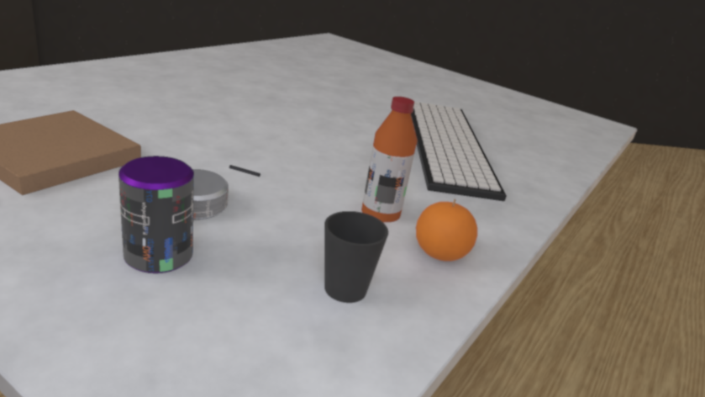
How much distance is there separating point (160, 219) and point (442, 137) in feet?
2.097

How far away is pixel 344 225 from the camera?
0.603 m

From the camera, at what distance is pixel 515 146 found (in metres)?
1.119

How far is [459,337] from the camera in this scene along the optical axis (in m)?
0.566

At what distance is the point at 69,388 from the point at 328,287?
25.9 cm

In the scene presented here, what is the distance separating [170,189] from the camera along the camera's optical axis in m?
0.540

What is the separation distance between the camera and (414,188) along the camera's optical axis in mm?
868

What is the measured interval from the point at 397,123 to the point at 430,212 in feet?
0.414

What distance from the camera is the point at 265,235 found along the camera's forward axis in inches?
26.92

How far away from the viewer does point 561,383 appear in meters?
1.398

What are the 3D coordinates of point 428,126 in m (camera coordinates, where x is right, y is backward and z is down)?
(0.155, -1.098, -0.147)

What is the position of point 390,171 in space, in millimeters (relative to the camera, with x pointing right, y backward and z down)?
(51, -719, -37)

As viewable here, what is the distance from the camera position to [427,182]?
87.5 centimetres

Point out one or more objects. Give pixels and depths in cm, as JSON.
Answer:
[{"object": "can", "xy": [156, 213], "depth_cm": 54.6}, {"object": "keyboard", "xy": [453, 154], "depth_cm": 98.1}, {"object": "bottle", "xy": [391, 162], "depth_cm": 71.3}, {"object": "cup", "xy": [351, 258], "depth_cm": 55.2}]

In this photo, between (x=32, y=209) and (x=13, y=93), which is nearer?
(x=32, y=209)

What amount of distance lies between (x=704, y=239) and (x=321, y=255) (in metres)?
2.249

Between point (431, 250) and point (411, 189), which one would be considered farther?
point (411, 189)

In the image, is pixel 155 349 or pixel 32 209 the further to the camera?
pixel 32 209
